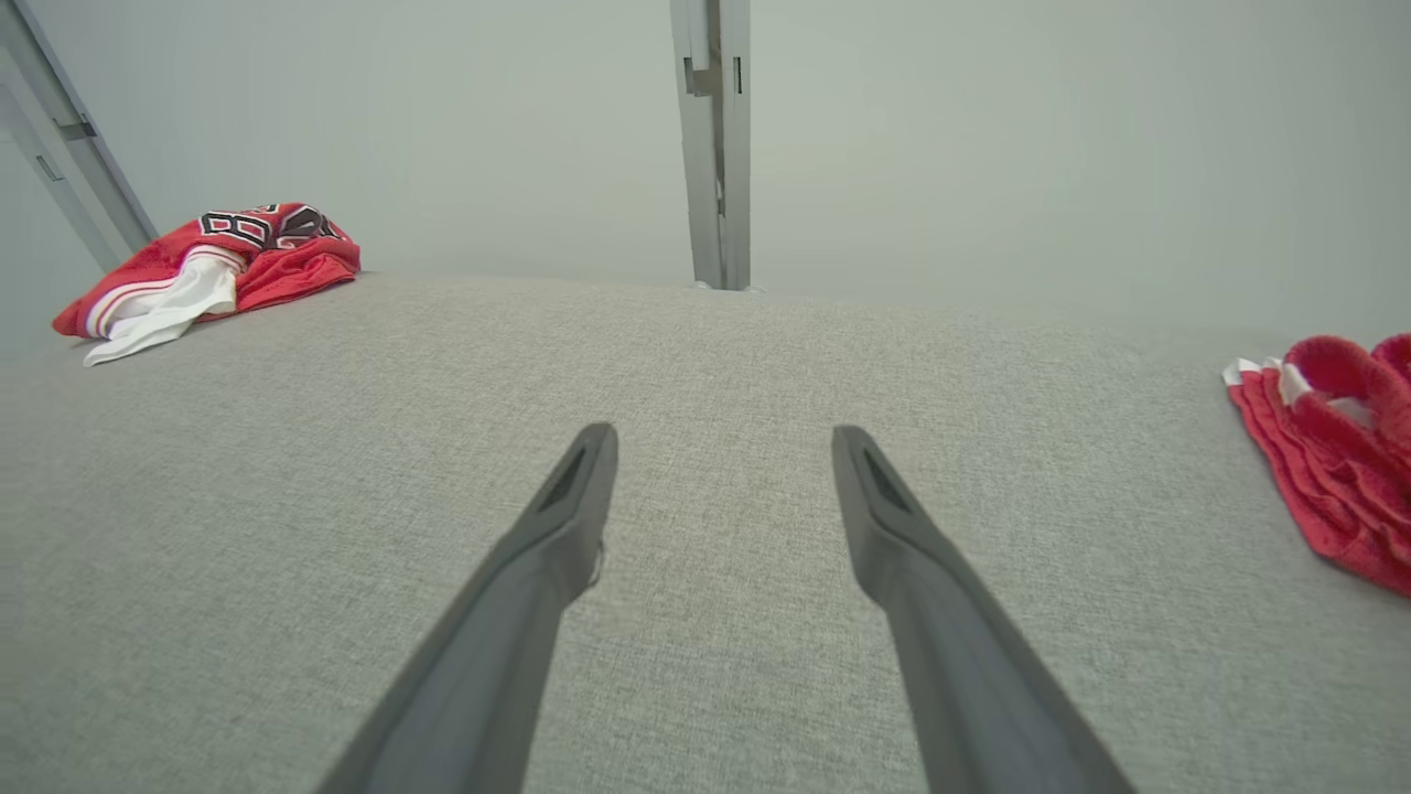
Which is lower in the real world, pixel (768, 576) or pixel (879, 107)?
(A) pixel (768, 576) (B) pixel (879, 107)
A

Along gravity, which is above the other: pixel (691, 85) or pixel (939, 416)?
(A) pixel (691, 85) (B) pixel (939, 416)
A

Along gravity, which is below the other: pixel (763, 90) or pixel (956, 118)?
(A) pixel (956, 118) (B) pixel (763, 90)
A

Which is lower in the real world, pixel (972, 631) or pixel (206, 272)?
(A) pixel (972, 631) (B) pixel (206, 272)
B

